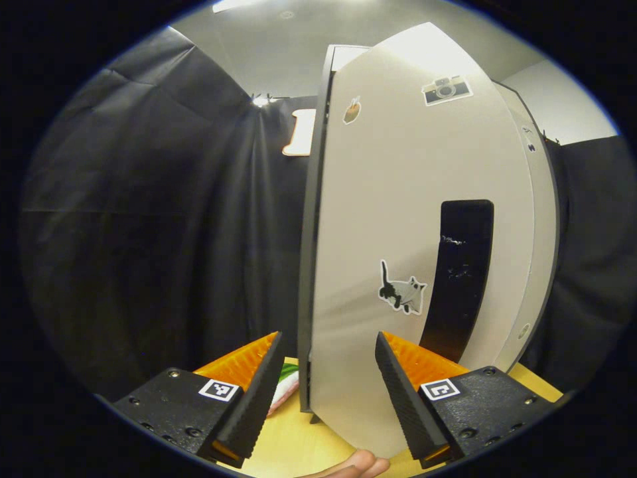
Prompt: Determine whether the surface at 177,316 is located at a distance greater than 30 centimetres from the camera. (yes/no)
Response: yes

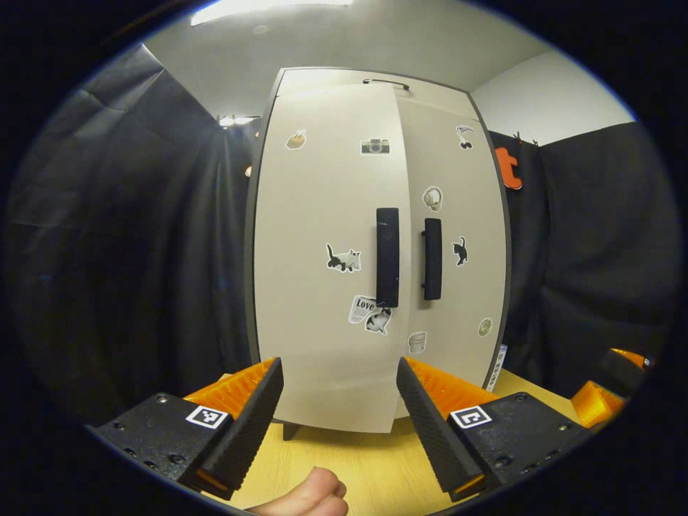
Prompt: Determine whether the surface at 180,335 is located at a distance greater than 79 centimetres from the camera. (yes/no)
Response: no

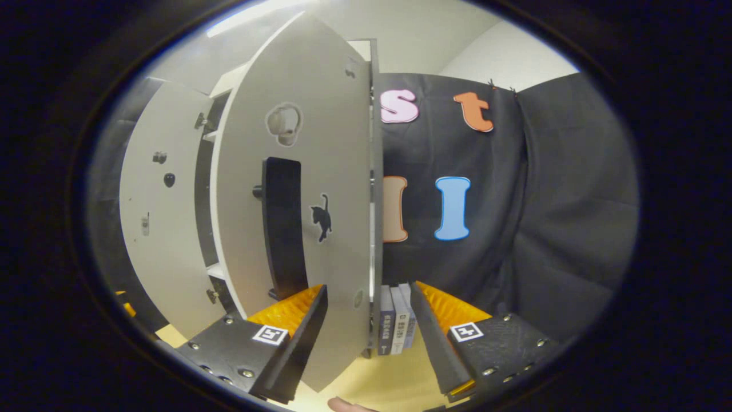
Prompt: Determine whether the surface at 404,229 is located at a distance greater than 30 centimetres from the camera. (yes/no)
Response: yes

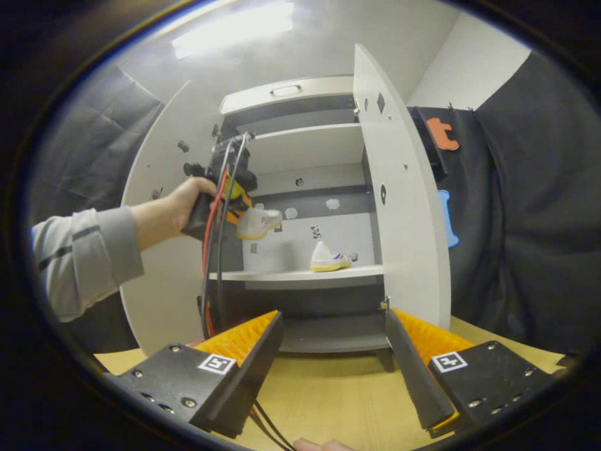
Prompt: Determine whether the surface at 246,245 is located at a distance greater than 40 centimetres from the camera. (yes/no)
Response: yes

